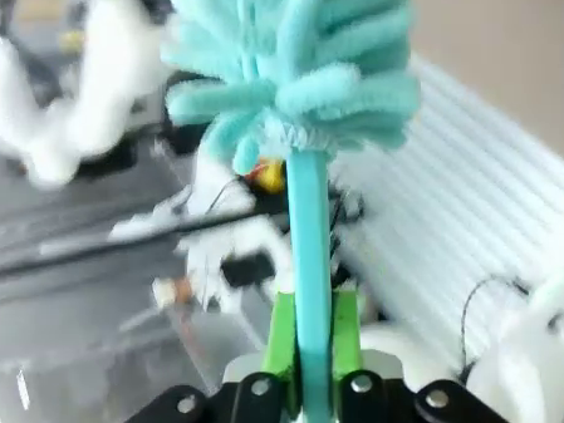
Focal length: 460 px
farther object (the spot at <68, 195> | the spot at <366, 255>) ... the spot at <68, 195>
farther item, the spot at <496, 58> vs the spot at <525, 354> ... the spot at <496, 58>
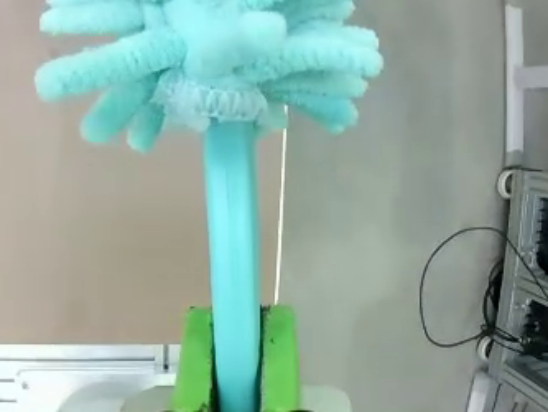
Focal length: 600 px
farther item, the spot at <269, 221> vs the spot at <329, 236> ... the spot at <329, 236>
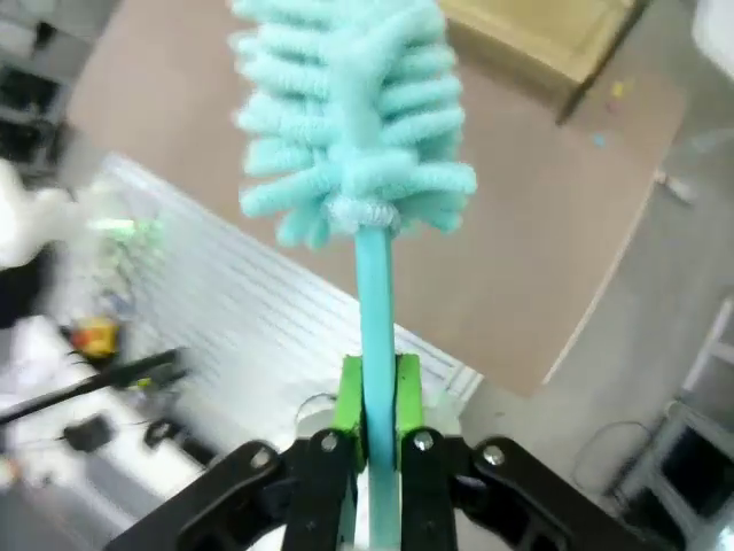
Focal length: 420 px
farther item, the spot at <10, 224> vs the spot at <660, 423> ... the spot at <660, 423>
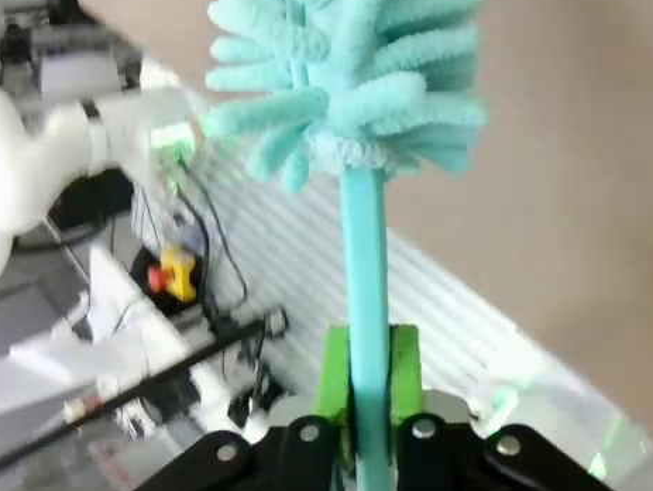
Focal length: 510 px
farther item, the spot at <509, 440> vs the spot at <601, 157> ... the spot at <601, 157>
